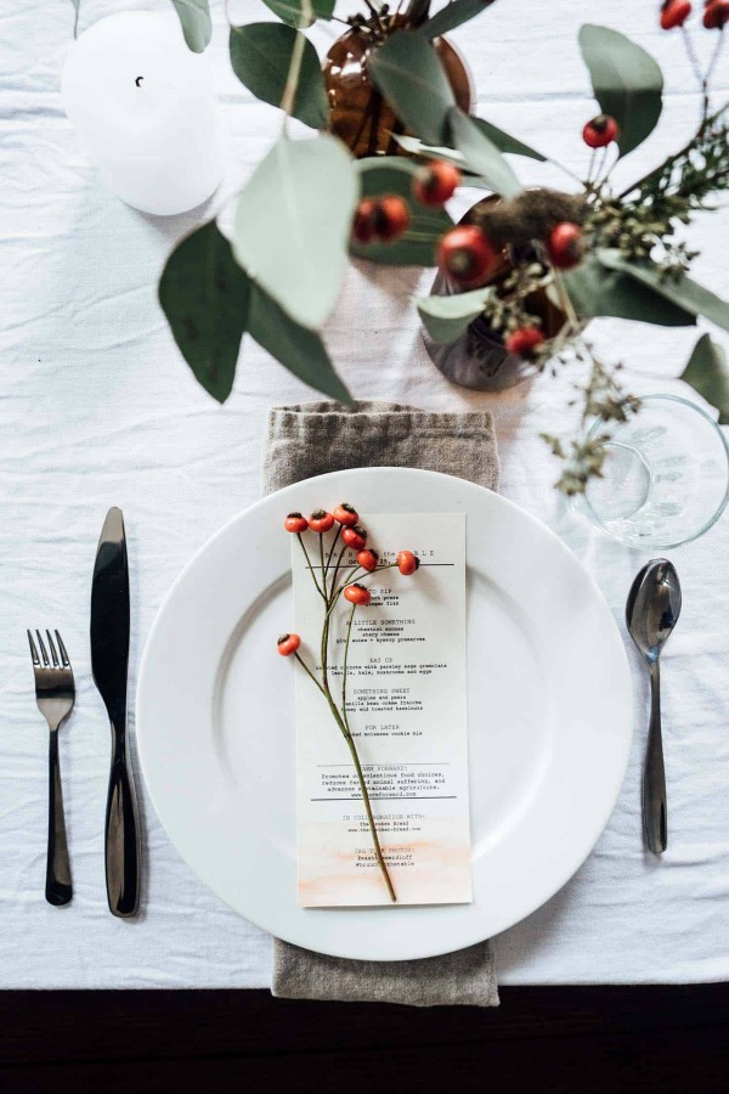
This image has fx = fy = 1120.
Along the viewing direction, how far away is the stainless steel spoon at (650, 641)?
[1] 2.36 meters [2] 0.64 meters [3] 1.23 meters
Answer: [2] 0.64 meters
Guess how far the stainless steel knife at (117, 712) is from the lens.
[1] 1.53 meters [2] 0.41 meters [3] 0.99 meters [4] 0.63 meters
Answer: [4] 0.63 meters
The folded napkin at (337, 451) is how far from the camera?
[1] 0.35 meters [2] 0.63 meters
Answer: [2] 0.63 meters
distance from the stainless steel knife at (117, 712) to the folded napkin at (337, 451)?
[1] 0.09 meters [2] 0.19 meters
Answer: [2] 0.19 meters
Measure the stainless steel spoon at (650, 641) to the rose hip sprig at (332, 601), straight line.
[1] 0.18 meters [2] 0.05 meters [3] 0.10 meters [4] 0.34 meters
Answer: [1] 0.18 meters
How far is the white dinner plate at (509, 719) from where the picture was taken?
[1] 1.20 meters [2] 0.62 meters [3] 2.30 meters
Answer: [2] 0.62 meters
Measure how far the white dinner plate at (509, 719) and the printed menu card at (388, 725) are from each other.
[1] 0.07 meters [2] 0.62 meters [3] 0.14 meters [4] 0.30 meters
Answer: [1] 0.07 meters
